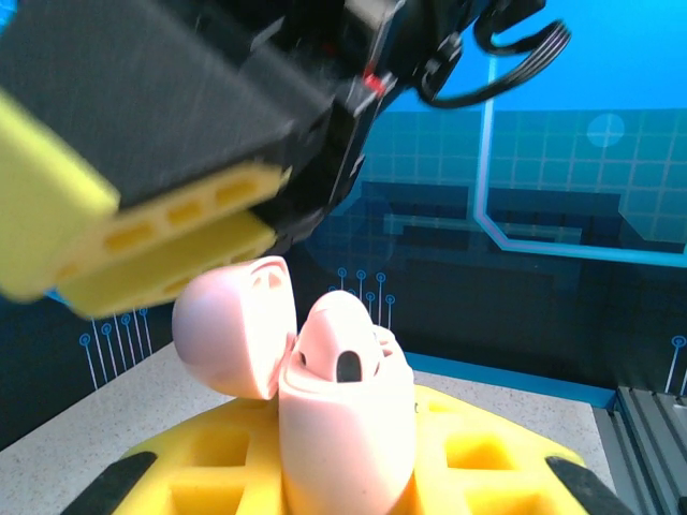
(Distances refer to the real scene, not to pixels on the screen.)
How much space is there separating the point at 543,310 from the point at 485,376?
0.140 metres

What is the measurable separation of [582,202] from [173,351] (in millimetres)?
707

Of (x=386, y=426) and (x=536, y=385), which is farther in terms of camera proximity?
(x=536, y=385)

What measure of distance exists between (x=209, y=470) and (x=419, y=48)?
122 mm

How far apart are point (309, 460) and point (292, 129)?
0.188 ft

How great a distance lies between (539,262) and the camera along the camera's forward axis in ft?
2.070

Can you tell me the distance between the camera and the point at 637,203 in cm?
56.2

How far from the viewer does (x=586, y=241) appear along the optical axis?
598mm

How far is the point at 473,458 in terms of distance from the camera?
2.76 inches

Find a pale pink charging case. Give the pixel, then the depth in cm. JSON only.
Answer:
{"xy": [347, 429], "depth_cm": 6.2}

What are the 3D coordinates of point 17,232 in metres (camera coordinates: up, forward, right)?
(0.004, 0.074, -0.059)

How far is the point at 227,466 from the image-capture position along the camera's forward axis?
0.234ft

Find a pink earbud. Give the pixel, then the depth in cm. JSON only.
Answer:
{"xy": [341, 341], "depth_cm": 6.5}

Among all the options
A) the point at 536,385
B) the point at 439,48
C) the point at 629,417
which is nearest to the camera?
the point at 439,48

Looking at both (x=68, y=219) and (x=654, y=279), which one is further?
(x=654, y=279)

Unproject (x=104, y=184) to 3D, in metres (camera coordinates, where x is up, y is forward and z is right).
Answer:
(0.012, 0.070, -0.040)

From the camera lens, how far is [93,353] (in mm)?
630

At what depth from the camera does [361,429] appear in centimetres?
6.2

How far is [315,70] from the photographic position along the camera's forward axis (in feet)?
0.312
